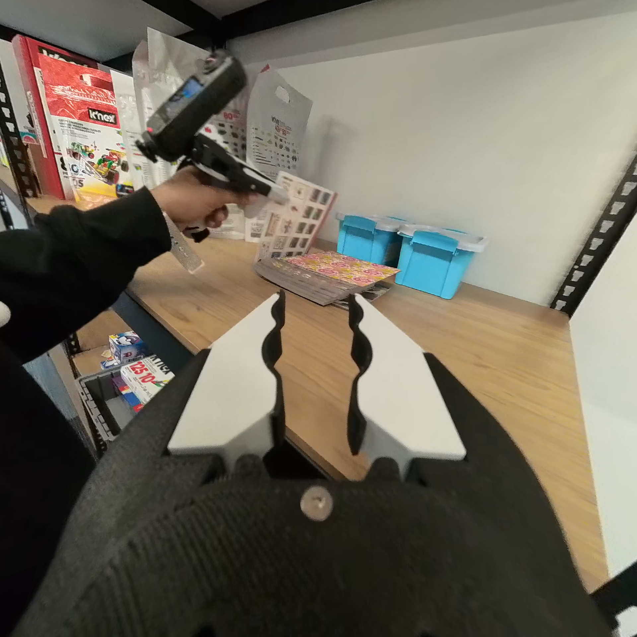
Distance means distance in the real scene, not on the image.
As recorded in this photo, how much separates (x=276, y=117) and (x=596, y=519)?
79.4 cm

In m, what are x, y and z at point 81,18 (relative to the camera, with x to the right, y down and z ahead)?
(-0.922, -1.170, 1.040)

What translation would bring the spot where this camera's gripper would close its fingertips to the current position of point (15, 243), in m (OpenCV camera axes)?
(-0.285, -0.056, 0.098)

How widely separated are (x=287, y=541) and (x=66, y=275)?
13.61 inches

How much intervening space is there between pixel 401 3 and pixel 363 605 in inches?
37.08

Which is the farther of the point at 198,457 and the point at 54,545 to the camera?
the point at 54,545

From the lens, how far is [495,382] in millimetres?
269

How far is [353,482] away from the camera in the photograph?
0.05m

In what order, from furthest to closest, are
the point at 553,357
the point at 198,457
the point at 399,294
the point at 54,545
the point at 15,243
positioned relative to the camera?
the point at 399,294, the point at 553,357, the point at 15,243, the point at 54,545, the point at 198,457

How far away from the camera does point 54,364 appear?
5.908 ft

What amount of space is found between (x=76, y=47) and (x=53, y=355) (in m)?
1.76

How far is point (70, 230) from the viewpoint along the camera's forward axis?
10.48 inches

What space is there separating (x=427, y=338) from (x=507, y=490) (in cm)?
29.9

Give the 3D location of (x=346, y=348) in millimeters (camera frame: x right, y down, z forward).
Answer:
(30, 32, 286)

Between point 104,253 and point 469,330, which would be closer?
point 104,253

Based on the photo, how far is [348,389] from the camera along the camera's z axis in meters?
0.23

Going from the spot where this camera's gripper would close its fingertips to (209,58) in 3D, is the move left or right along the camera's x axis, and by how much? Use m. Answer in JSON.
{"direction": "left", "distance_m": 0.105}

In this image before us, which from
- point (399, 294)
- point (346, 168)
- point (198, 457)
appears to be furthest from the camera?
point (346, 168)

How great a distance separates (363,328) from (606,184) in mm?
658

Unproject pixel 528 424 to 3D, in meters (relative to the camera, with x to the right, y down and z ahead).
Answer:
(0.173, 0.087, 0.221)

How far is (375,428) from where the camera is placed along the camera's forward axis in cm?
6.8

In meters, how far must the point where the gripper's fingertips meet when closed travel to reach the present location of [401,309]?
0.30

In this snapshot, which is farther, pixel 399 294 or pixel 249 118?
pixel 249 118

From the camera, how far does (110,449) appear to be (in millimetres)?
62

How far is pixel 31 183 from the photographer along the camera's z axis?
733mm

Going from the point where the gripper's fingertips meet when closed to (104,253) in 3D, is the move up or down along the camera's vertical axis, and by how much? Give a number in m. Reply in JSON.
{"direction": "up", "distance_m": 0.054}

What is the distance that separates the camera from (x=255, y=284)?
0.42m
